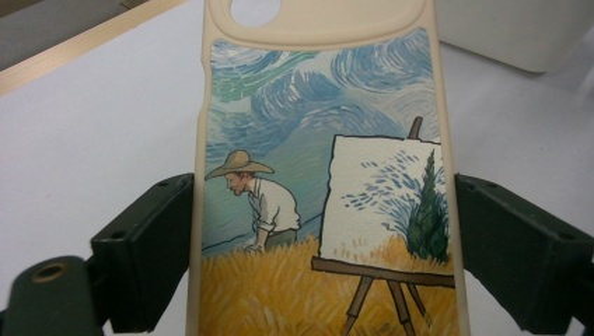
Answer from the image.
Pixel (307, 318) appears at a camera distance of 74 mm.
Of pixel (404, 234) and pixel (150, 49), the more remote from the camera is pixel (150, 49).
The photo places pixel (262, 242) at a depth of 78 mm.
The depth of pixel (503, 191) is 78 mm.
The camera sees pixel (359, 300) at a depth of 75 mm.
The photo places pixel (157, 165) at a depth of 234 mm.
